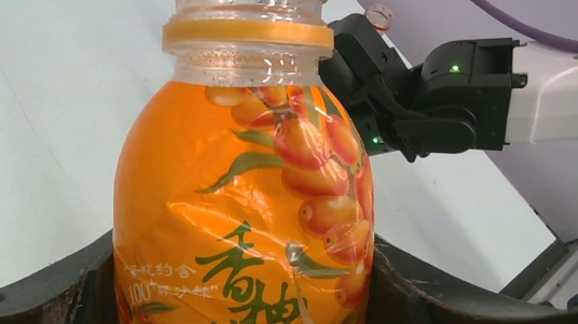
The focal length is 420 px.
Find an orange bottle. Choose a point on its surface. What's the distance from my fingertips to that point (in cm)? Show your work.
Where the fingertips would meet: at (241, 219), depth ≈ 14.9 cm
Orange bottle: at (244, 225), depth ≈ 8.9 cm
Ahead = object depth - fingertip depth = 8.9 - 14.9 = -6.0 cm
Right of the fingertips ≈ 0.1 cm
Down from the fingertips ≈ -0.6 cm
Distance = √(ahead² + right² + down²) = √((-6.0)² + 0.1² + (-0.6)²) = 6.0 cm
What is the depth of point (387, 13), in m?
0.593
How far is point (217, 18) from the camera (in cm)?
9.6
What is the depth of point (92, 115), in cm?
50.2
